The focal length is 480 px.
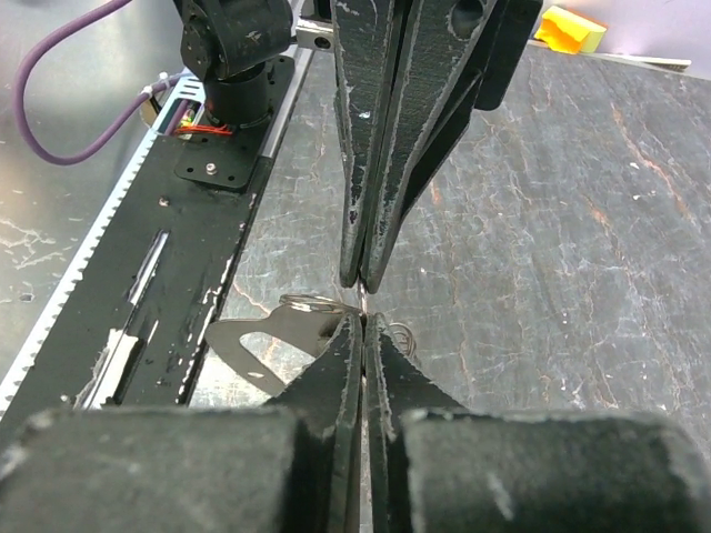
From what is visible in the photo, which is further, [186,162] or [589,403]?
[186,162]

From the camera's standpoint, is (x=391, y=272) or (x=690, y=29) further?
(x=690, y=29)

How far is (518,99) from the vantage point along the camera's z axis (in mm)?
561

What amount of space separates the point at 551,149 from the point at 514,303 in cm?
20.7

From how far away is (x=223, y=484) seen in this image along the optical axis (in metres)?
0.03

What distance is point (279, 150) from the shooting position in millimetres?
494

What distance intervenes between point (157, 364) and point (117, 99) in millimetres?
302

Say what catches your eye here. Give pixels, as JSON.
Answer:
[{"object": "keyring", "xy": [262, 337]}]

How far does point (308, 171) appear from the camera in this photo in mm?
480

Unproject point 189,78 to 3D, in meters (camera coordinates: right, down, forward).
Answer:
(-0.183, -0.208, 0.534)

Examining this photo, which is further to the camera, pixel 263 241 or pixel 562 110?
pixel 562 110

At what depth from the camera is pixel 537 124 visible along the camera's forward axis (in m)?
0.54

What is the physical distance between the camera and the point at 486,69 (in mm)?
158

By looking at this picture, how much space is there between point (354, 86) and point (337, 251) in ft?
1.02

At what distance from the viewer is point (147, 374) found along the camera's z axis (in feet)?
1.20

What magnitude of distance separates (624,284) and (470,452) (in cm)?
47.6

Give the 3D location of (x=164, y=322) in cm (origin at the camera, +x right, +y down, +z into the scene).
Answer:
(-15.2, 4.5, 38.8)

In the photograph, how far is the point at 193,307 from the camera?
15.67 inches
